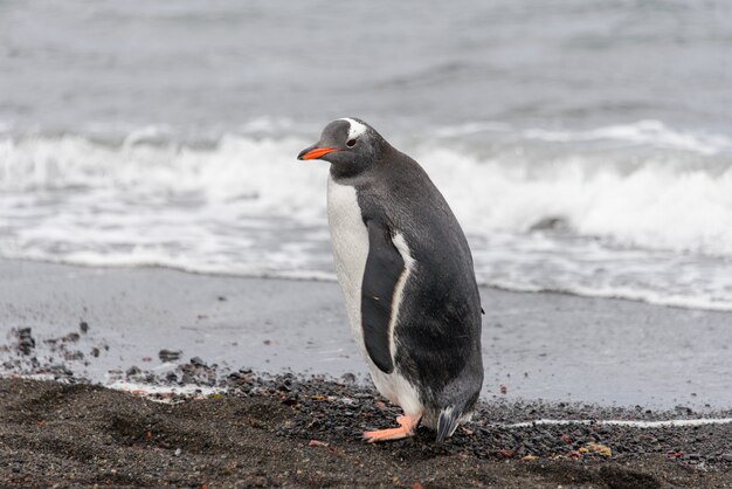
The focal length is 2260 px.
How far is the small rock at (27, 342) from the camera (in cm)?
1165.6
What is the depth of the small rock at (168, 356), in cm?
1148.0
